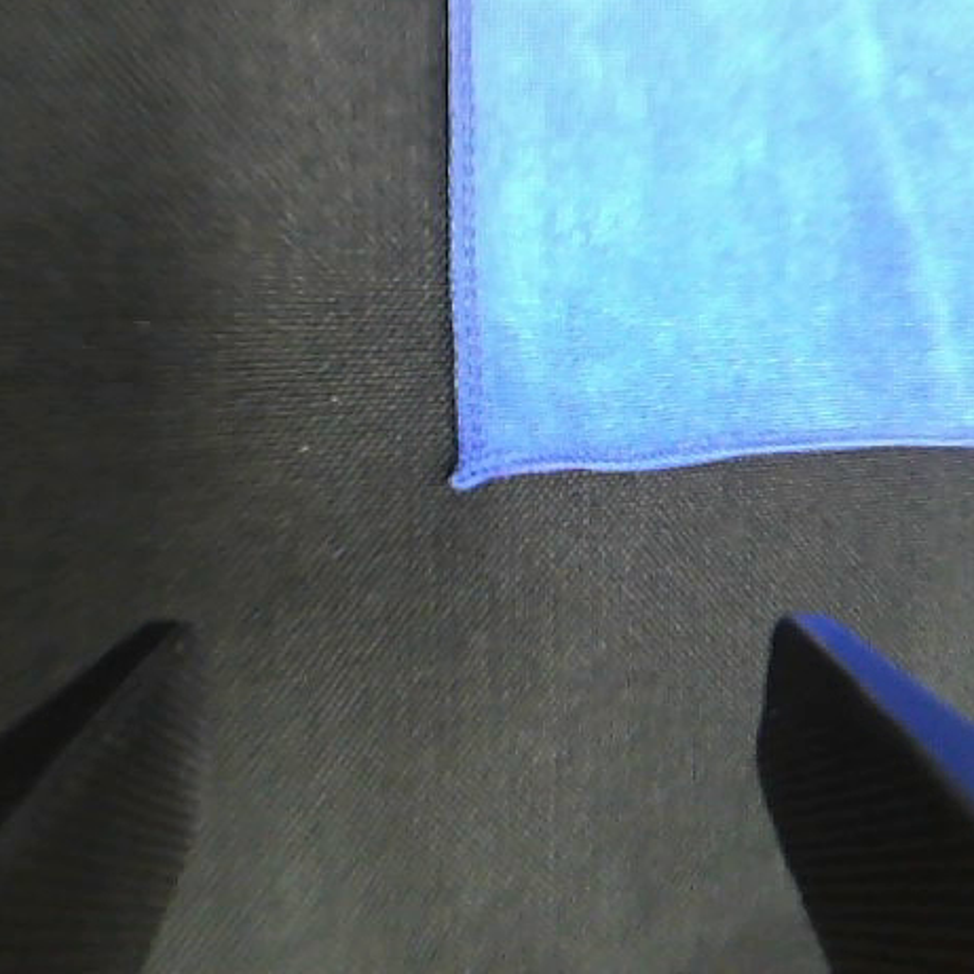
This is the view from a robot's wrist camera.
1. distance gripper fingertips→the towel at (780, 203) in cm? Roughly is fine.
approx. 17 cm
